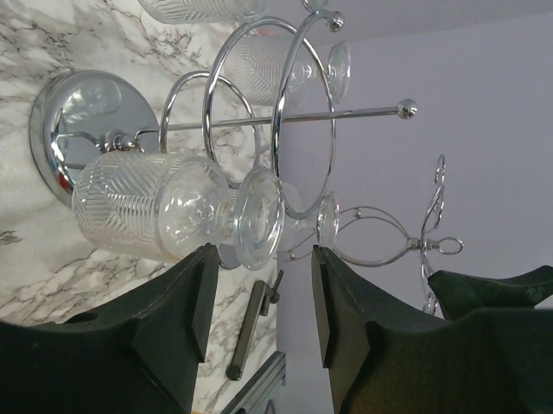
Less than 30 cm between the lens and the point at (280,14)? Nope
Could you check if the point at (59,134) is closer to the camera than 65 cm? Yep
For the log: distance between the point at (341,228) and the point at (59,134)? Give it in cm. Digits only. 59.7
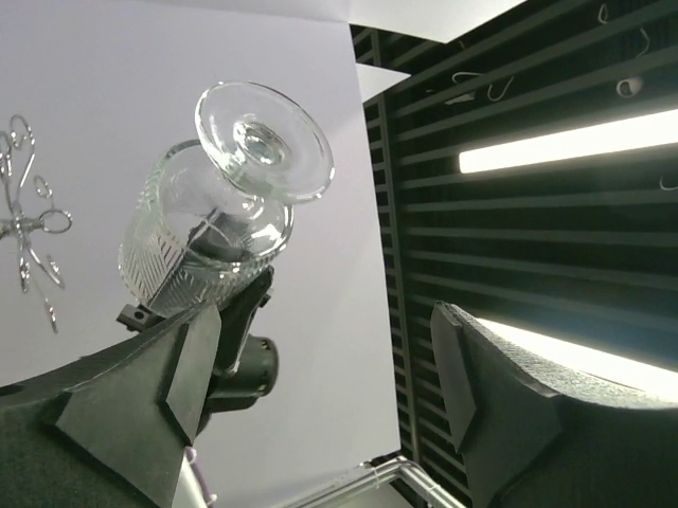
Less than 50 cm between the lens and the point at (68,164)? Nope
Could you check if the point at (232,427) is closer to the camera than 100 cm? Yep
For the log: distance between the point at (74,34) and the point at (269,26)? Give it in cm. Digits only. 34.5
